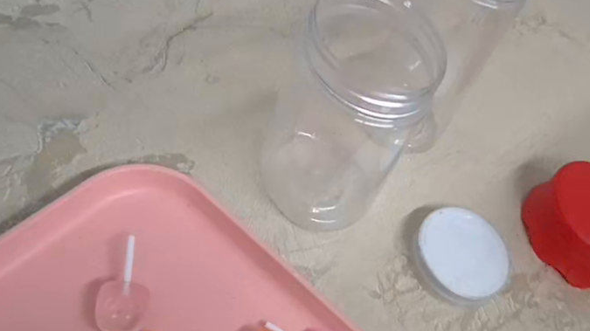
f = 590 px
(1) From the camera's view, which of left or right makes the statement 'the red lid at (585, 220) lies to the ___ of the white lid at (462, 255)' true?
Solution: right
(2) Taking error as where the robot ended minus where it should be, in image x increasing rightward: if it should be at the red lid at (585, 220) but ended at the white lid at (462, 255), is the error positive or negative?
Solution: negative
